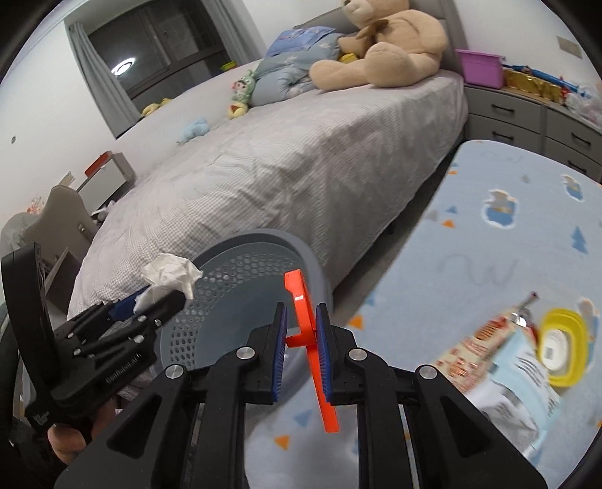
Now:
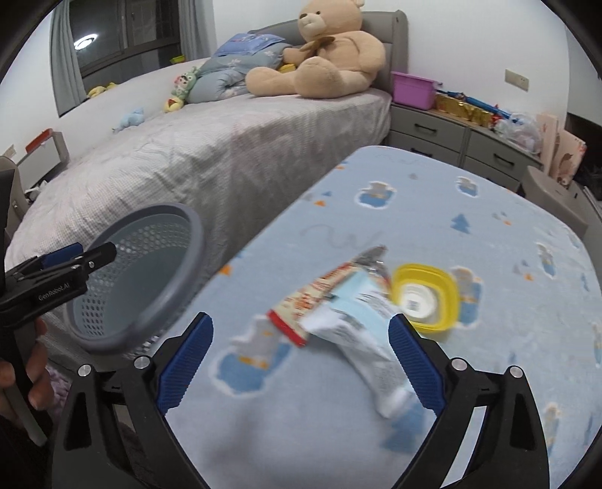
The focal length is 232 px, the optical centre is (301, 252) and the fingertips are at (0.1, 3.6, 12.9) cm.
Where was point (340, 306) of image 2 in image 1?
[501, 378]
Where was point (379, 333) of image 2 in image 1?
[533, 405]
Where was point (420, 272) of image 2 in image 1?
[559, 316]
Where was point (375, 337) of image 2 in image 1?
[528, 409]
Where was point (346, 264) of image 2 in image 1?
[501, 319]
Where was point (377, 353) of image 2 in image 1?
[526, 425]
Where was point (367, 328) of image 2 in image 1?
[524, 402]
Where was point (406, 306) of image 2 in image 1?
[544, 355]
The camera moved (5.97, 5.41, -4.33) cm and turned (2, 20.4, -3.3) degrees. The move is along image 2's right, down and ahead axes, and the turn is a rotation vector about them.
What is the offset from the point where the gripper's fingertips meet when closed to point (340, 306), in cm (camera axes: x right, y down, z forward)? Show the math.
Match in image 1: (501, 378)
Lens distortion: too large to triangulate
Depth by eye ≈ 17.3 cm
Right of the camera ≈ 3.0 cm
Down from the camera ≈ 4.2 cm
From the fingertips = (right, down, depth) − fingertips = (3.0, 4.2, 17.3) − (0.1, 3.6, 12.9) = (2.9, 0.6, 4.4) cm
Would closing now pinch that exact spot? no
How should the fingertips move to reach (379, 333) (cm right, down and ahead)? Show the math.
Match in image 1: (533, 405)
Lens distortion: too large to triangulate
Depth by eye ≈ 15.6 cm
Right of the camera ≈ 5.7 cm
Down from the camera ≈ 6.0 cm
From the fingertips = (right, down, depth) − fingertips = (5.7, 6.0, 15.6) − (0.1, 3.6, 12.9) = (5.6, 2.4, 2.7) cm
Would closing now pinch that exact spot? no
